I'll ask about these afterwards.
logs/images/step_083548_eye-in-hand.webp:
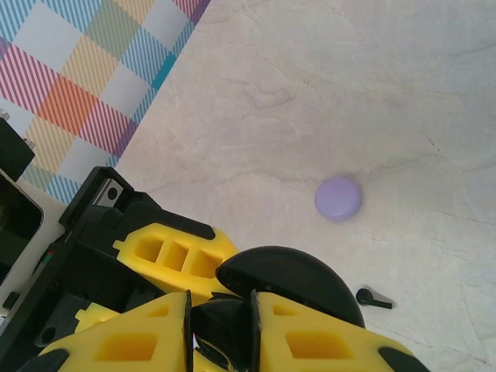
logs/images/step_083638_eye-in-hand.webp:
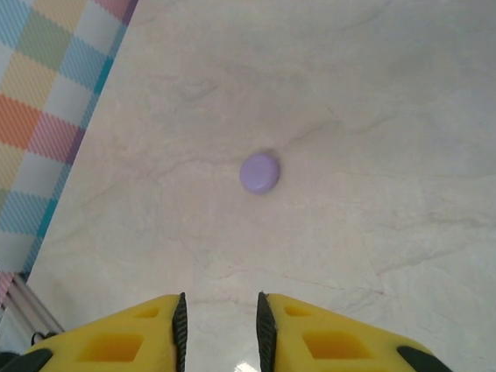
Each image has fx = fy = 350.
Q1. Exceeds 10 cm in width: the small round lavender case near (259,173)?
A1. No.

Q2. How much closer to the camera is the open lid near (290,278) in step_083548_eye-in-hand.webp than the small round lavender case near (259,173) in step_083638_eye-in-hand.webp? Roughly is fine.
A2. 31 cm.

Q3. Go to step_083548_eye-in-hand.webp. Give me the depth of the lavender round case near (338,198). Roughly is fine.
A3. 37 cm.

